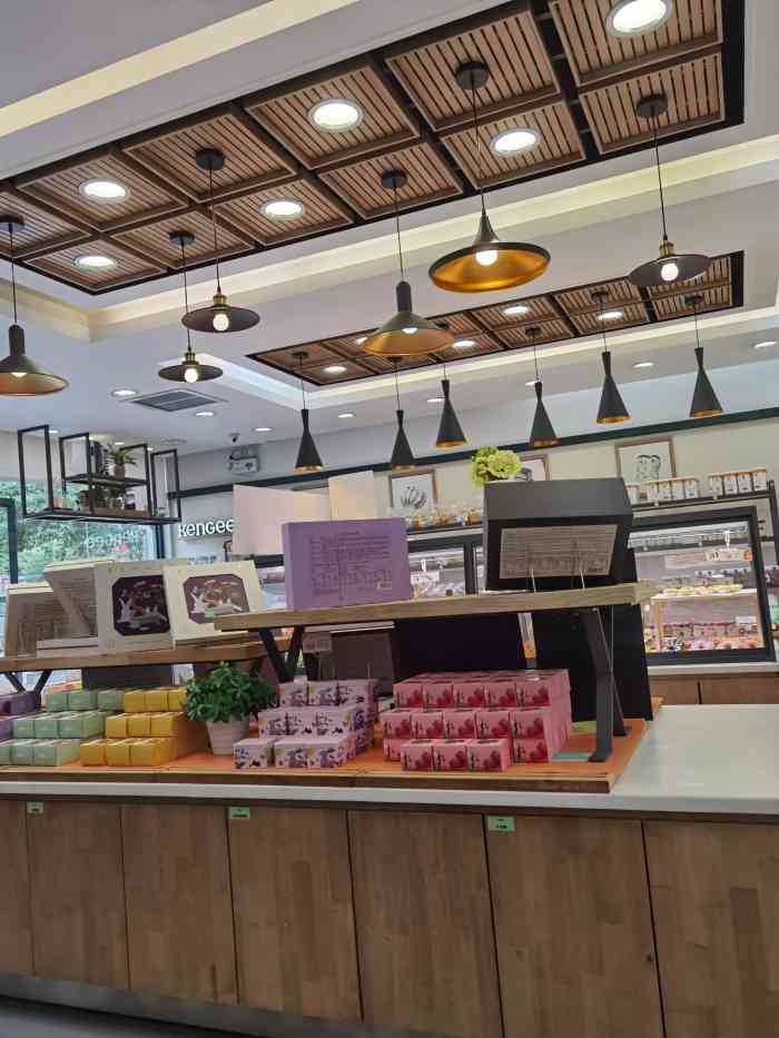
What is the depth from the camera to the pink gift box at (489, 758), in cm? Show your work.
Edge pixels: (467, 755), (511, 755)
True size across the view ≈ 12.4 cm
Size in pixels = 511 − 467 = 44 px
Focal length ≈ 810 px
Depth = focal length × true size ÷ size in pixels = 810 × 12.4 ÷ 44 = 228.3 cm
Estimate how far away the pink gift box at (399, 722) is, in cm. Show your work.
Edge pixels: (381, 724), (412, 724)
True size across the view ≈ 10.5 cm
Size in pixels = 412 − 381 = 31 px
Depth = focal length × true size ÷ size in pixels = 810 × 10.5 ÷ 31 = 274.4 cm
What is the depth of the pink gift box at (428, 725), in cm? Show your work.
Edge pixels: (412, 725), (444, 725)
True size across the view ≈ 10.9 cm
Size in pixels = 444 − 412 = 32 px
Depth = focal length × true size ÷ size in pixels = 810 × 10.9 ÷ 32 = 275.9 cm
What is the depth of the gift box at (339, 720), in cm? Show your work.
Edge pixels: (316, 720), (356, 720)
True size across the view ≈ 14.3 cm
Size in pixels = 356 − 316 = 40 px
Depth = focal length × true size ÷ size in pixels = 810 × 14.3 ÷ 40 = 289.6 cm
